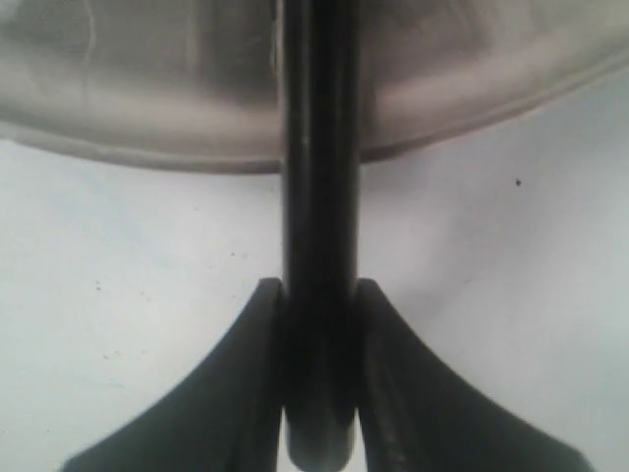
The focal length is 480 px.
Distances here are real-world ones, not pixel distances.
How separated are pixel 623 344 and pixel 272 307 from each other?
0.117 metres

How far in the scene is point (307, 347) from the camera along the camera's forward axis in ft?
0.347

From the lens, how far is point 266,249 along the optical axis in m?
0.139

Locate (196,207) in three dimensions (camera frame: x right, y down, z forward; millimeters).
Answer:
(-32, -1, 134)

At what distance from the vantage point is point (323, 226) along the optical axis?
10.2 cm

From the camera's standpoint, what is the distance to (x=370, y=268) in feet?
0.467

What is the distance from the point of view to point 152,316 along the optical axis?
0.150 meters

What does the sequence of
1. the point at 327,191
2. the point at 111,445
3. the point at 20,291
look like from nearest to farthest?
1. the point at 111,445
2. the point at 327,191
3. the point at 20,291

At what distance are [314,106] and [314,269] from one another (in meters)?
0.034

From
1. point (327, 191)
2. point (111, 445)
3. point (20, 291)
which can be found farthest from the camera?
point (20, 291)

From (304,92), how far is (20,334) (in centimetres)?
12.3

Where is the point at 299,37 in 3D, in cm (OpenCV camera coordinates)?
(-0.3, -3.5, 9.7)

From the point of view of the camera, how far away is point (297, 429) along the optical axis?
11.1 centimetres

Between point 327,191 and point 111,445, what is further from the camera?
point 327,191

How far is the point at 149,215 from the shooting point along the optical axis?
0.135 metres

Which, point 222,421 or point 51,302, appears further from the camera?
point 51,302

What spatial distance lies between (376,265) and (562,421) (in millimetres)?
90

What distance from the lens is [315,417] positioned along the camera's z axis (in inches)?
4.27

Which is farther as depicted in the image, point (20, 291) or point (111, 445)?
point (20, 291)

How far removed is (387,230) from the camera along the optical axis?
0.137 metres

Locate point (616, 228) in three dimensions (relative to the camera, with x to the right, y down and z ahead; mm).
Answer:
(84, 4, 135)

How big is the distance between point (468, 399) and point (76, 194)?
110 mm
